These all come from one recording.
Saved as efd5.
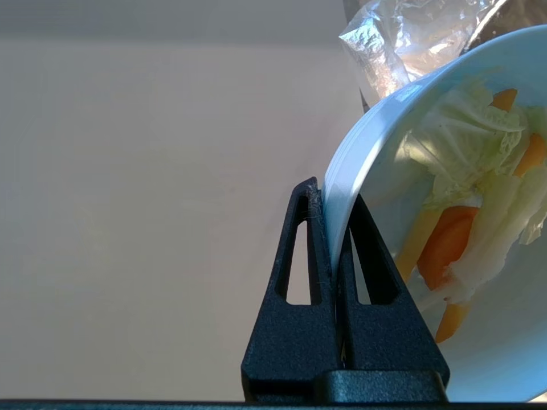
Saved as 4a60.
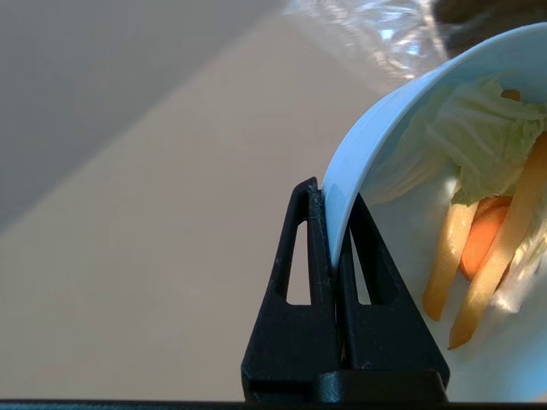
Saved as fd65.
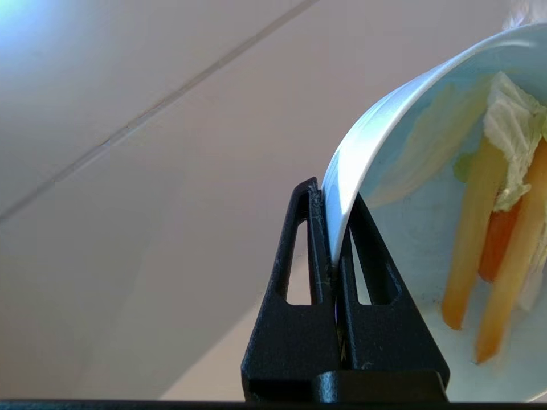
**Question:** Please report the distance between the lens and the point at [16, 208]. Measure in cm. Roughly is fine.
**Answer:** 36 cm

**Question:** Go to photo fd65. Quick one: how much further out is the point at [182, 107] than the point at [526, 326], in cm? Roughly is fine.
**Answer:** 21 cm

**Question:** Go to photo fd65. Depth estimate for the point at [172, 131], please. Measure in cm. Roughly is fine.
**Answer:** 37 cm

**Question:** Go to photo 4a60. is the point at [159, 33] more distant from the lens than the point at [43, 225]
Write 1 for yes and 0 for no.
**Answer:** 1

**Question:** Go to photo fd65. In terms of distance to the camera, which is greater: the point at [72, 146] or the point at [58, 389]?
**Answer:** The point at [72, 146]

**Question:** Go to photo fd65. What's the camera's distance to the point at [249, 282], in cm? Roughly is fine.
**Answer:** 32 cm

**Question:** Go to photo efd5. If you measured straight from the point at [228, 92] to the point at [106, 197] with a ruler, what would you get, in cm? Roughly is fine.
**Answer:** 12 cm

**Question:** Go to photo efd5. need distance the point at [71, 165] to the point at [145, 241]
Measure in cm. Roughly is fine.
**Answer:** 10 cm

